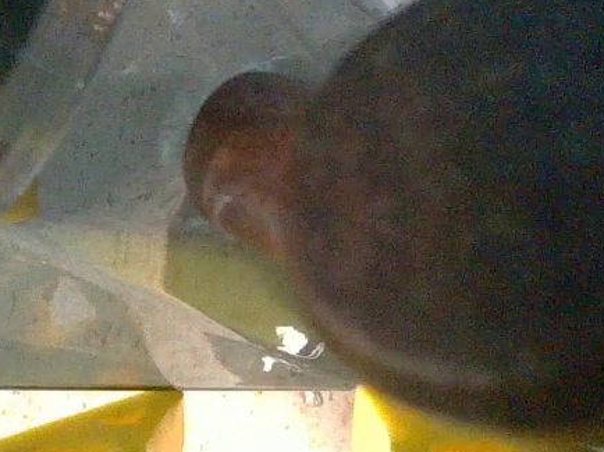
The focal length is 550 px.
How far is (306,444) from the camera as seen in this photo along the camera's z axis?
0.122 m

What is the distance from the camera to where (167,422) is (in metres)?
0.080

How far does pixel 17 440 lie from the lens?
0.225ft

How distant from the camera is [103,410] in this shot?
0.079 meters

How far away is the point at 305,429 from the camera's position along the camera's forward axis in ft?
0.404

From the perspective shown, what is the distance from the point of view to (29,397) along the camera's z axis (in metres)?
0.178

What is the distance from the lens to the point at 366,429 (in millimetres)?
83

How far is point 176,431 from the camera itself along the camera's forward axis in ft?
0.286
